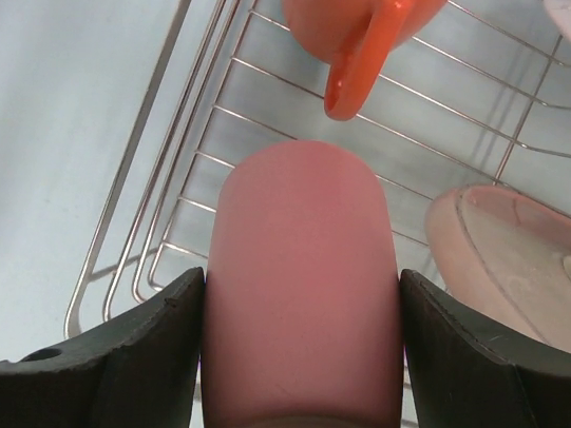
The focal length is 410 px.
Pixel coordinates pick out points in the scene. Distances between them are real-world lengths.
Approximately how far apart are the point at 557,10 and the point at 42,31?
291mm

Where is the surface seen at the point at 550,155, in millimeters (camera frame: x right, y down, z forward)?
(201, -45, 303)

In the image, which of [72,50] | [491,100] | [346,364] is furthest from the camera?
[491,100]

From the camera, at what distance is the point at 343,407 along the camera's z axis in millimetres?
102

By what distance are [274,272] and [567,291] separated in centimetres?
14.6

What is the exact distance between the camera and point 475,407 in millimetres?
74

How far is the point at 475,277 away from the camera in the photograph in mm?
158

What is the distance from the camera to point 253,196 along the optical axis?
0.145 metres

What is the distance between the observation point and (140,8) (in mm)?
262

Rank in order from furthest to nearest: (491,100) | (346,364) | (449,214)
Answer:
(491,100)
(449,214)
(346,364)

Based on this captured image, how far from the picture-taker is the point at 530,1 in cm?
28.7

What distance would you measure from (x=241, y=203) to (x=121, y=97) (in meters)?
0.164

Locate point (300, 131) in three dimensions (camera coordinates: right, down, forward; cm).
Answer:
(1.0, -5.6, 28.1)

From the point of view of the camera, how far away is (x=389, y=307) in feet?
0.412

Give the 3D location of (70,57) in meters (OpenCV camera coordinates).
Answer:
(-0.131, -0.095, 0.261)

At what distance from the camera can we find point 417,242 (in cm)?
29.9

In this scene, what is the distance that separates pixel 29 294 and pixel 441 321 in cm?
27.4

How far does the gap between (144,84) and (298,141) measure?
0.153 metres

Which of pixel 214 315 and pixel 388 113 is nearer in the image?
pixel 214 315

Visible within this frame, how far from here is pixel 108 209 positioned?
0.273 m

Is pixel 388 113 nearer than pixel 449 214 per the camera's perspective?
No

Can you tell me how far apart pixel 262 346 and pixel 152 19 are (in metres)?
0.231

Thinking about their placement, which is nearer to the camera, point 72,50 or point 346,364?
point 346,364
